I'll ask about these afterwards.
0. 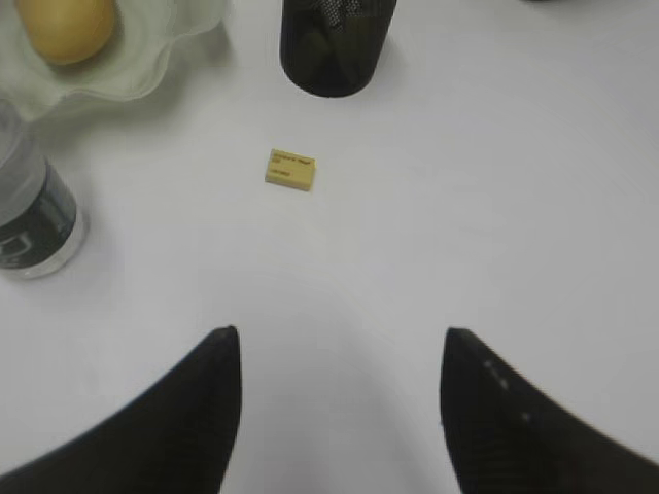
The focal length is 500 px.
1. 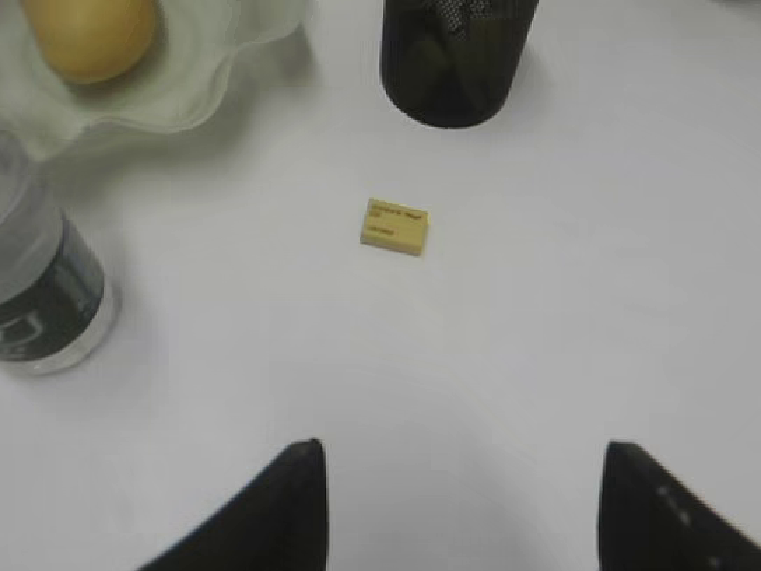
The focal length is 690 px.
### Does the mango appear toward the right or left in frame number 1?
Left

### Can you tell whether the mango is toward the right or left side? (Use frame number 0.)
Left

